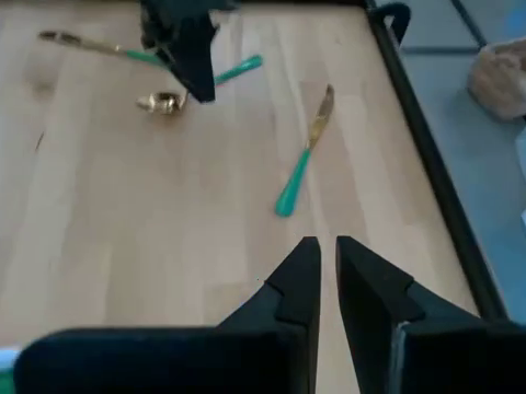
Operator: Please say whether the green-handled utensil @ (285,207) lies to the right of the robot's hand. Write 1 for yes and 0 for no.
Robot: 0
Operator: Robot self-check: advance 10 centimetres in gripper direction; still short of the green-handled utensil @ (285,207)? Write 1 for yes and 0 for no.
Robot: 1
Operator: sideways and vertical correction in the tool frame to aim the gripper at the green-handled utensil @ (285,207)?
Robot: 1.9 centimetres to the left and 10.3 centimetres down
